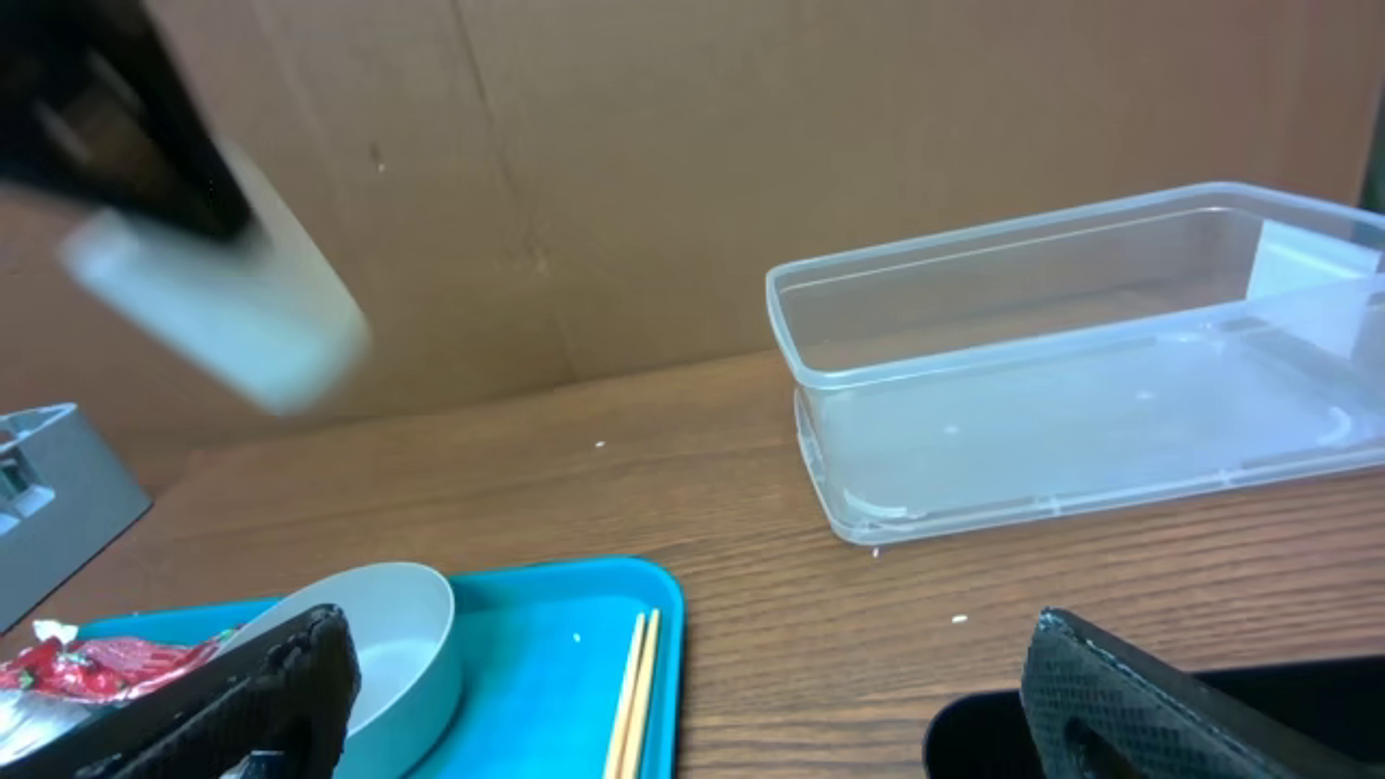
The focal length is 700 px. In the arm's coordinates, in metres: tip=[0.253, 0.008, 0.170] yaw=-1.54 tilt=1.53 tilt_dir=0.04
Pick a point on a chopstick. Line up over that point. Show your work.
Chopstick: at (632, 710)
Going straight down, the gripper lands: below the picture
Offset right in the picture ≈ -0.061 m
Offset up in the picture ≈ 0.137 m
Picture right, in the arm's axes = (cos(yaw), sin(yaw)) = (cos(-1.54), sin(-1.54)) = (0.031, -1.000)
Picture up, in the arm's axes = (-sin(yaw), cos(yaw)) = (1.000, 0.031)
Move = offset right × picture right + offset up × picture up = -0.061 × (0.031, -1.000) + 0.137 × (1.000, 0.031) = (0.135, 0.065) m
Target = tip + move = (0.253, 0.008) + (0.135, 0.065) = (0.388, 0.073) m
Length of the move = √(0.135² + 0.065²) = 0.150 m
Lined up before moving (within 0.02 m)? 0.150 ≥ 0.02, so no
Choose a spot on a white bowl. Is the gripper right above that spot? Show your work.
White bowl: at (397, 602)
Going straight down, the gripper lands: below the picture
Offset right in the picture ≈ -0.187 m
Offset up in the picture ≈ 0.204 m
Picture right, in the arm's axes = (cos(yaw), sin(yaw)) = (cos(-1.54), sin(-1.54)) = (0.031, -1.000)
Picture up, in the arm's axes = (-sin(yaw), cos(yaw)) = (1.000, 0.031)
Move = offset right × picture right + offset up × picture up = -0.187 × (0.031, -1.000) + 0.204 × (1.000, 0.031) = (0.198, 0.193) m
Target = tip + move = (0.253, 0.008) + (0.198, 0.193) = (0.451, 0.201) m
Length of the move = √(0.198² + 0.193²) = 0.277 m
Lined up (within 0.02 m)? 0.277 ≥ 0.02, so no
